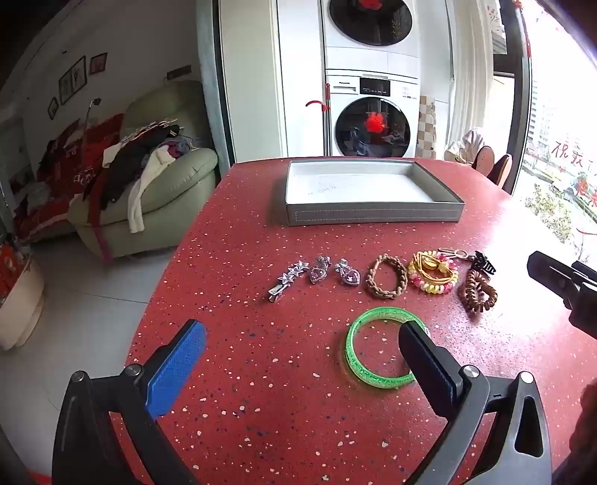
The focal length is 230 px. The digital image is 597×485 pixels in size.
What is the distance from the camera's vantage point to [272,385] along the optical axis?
0.526 ft

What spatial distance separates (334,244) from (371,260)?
53 millimetres

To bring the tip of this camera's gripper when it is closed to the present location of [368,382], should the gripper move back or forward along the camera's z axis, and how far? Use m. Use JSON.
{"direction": "forward", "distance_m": 0.020}

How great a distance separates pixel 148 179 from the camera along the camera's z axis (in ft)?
2.798

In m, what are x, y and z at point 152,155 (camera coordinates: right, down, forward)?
(-0.749, -0.499, 0.902)

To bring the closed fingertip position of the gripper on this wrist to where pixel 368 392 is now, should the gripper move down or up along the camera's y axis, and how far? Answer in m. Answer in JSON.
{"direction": "down", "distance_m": 0.071}

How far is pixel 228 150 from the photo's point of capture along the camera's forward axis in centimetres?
112.0

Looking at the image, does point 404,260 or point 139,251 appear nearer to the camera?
point 404,260

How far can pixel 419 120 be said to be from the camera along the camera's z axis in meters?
1.204

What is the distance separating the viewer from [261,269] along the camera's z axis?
0.266 metres

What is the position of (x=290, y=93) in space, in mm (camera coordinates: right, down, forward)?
(-65, -988, 1154)

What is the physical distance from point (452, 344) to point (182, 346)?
21.2 cm

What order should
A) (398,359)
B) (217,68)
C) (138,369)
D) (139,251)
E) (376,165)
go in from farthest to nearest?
(139,251) > (217,68) > (376,165) > (398,359) > (138,369)

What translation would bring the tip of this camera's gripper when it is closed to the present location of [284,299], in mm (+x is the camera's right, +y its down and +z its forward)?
(-16, 10, 98)

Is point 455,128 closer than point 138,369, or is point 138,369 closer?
point 138,369

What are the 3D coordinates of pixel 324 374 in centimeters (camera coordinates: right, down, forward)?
(1.9, 9.5, 16.5)

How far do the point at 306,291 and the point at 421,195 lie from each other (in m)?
0.316

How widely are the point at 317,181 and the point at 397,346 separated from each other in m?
0.359

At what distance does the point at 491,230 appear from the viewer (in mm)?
302

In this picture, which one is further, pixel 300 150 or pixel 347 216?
pixel 300 150

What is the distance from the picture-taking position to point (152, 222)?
94.3 cm

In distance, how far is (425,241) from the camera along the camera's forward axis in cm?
28.5

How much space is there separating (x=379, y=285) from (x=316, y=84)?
137.7 centimetres

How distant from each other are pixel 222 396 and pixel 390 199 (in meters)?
0.378

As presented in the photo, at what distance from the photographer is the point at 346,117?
1207mm

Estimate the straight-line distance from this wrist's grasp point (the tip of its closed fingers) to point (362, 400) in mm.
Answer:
89

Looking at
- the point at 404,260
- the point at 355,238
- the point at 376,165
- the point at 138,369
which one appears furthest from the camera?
the point at 376,165
